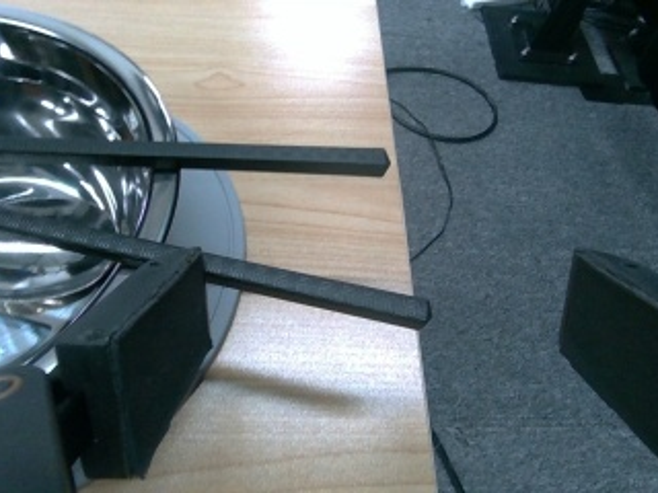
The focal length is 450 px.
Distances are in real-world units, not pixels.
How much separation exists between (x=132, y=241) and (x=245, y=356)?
0.184 ft

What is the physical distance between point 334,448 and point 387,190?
100 mm

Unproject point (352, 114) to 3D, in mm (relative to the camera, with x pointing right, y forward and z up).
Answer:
(11, 203, 60)

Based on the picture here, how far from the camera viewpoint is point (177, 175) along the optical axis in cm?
11.7

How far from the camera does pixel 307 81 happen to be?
0.21 meters

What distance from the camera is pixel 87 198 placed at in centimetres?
15.3

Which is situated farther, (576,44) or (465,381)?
(576,44)

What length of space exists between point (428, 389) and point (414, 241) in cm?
29.7

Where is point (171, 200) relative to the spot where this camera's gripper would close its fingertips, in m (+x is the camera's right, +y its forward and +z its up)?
(-0.052, 0.001, 0.018)

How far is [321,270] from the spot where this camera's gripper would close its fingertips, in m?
0.05

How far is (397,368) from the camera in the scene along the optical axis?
0.485ft

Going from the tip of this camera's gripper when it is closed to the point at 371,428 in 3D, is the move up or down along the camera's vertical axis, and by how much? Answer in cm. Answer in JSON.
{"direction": "down", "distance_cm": 5.0}

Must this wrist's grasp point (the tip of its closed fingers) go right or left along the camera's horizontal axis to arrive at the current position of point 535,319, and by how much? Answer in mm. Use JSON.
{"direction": "right", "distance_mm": 390}

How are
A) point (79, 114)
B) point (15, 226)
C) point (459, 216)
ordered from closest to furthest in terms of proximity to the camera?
point (15, 226), point (79, 114), point (459, 216)

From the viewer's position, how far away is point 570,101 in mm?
1164

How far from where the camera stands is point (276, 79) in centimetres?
20.9

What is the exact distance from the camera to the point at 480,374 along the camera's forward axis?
796 millimetres

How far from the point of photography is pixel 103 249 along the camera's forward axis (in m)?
0.11

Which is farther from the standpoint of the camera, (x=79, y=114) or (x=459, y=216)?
(x=459, y=216)

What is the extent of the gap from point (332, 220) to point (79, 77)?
0.316ft

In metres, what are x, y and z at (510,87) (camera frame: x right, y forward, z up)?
(0.485, 1.168, 0.424)

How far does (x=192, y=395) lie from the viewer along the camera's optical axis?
0.14 metres

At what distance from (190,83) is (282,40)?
0.174 feet

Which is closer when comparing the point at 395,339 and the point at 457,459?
the point at 395,339

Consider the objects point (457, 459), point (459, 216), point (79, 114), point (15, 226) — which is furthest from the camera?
point (459, 216)

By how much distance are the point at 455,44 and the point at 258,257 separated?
127.3 centimetres

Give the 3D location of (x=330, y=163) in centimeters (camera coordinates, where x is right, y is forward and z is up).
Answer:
(0.0, 11.4, 2.1)
